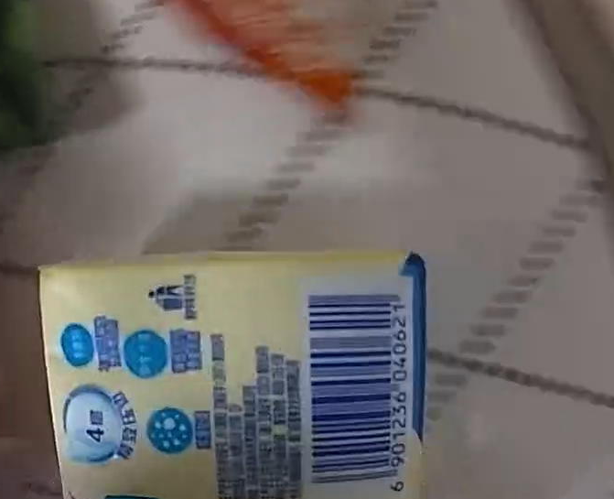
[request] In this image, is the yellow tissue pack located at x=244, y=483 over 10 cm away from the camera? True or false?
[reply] False.
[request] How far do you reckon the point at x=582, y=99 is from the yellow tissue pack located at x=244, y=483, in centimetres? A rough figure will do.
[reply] 12 cm or so.
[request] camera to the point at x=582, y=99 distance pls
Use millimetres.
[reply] It's 126 mm away.
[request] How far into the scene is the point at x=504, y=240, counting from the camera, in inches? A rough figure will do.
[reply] It's roughly 5 in from the lens.
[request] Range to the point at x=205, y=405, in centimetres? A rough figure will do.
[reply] It's about 8 cm away.
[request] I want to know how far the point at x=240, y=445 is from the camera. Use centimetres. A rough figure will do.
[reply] That's 8 cm.
